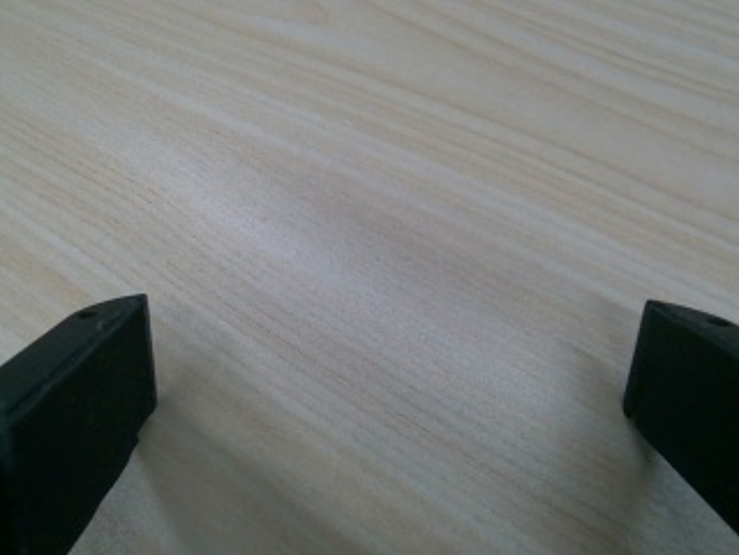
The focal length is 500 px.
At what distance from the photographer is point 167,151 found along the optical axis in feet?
0.410

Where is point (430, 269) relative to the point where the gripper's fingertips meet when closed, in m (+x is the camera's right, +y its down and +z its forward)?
(0.012, -0.008, 0.001)

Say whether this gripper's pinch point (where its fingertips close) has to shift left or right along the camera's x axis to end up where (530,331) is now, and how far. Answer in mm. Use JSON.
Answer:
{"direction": "right", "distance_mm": 32}

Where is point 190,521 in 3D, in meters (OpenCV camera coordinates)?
(-0.032, 0.044, 0.087)

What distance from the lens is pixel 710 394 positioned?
7.1cm

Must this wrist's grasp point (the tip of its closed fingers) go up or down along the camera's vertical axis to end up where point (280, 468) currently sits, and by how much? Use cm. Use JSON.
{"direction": "down", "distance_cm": 2.9}

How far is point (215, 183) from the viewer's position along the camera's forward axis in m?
0.121

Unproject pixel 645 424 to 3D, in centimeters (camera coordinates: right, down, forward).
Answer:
(5.1, 2.7, 9.5)

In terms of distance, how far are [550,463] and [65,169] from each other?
0.129 metres

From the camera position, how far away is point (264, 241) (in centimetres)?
11.4

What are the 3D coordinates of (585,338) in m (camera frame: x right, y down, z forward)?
(0.045, 0.013, 0.108)

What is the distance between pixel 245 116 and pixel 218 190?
0.081 feet

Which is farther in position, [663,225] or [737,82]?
[737,82]

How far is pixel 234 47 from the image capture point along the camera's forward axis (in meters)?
0.144

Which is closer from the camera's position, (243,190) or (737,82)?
(243,190)

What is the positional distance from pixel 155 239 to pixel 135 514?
58 millimetres

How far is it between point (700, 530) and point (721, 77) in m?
0.121

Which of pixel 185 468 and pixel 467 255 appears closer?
pixel 185 468

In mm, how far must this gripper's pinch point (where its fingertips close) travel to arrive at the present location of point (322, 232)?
22

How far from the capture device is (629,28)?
0.154 metres

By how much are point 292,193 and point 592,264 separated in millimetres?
71

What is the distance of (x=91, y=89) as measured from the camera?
0.134m

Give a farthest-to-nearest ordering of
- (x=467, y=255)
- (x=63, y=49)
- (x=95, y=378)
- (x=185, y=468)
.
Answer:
(x=63, y=49)
(x=467, y=255)
(x=185, y=468)
(x=95, y=378)

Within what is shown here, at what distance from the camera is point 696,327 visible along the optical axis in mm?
75

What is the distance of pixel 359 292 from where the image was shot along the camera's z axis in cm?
11.0

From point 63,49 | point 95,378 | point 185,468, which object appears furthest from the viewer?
point 63,49

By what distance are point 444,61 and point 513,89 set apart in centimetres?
2.1
